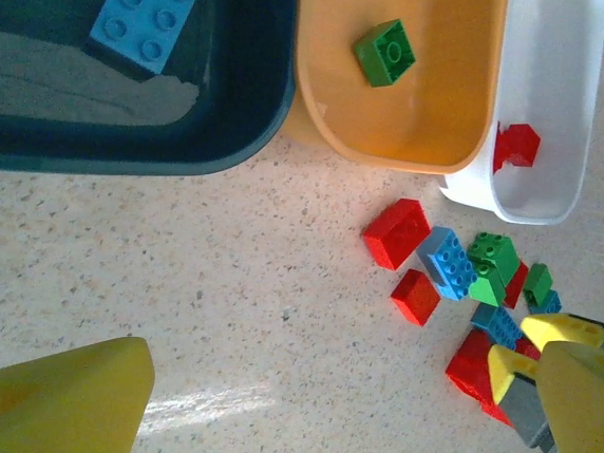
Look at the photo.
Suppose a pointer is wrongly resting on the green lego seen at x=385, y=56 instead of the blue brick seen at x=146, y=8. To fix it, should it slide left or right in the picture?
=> left
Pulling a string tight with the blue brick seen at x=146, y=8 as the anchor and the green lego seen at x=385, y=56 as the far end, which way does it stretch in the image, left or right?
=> right
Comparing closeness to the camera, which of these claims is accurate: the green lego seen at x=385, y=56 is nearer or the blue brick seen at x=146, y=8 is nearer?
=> the blue brick is nearer
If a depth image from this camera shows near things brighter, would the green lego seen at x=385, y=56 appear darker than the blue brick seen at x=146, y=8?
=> yes
